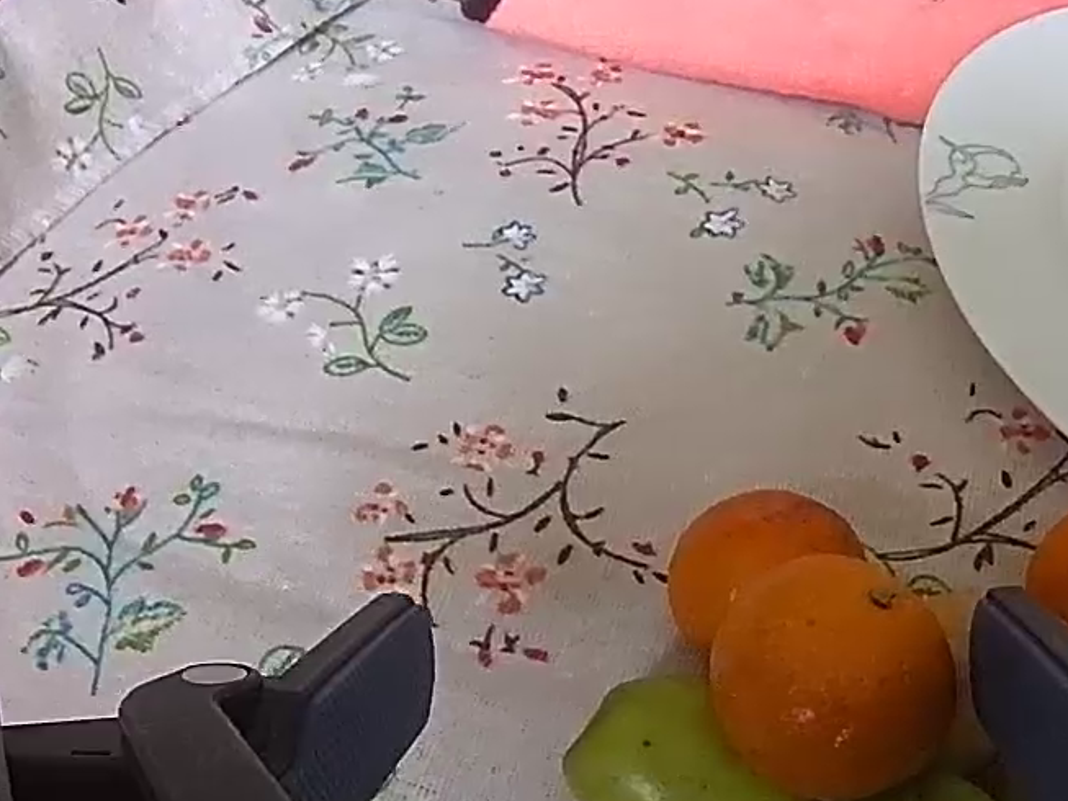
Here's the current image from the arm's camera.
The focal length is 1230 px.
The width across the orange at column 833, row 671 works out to 3.1 cm.
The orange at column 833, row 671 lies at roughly 14.8 cm from the camera.
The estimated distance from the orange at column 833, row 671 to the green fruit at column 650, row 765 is 3.0 cm.
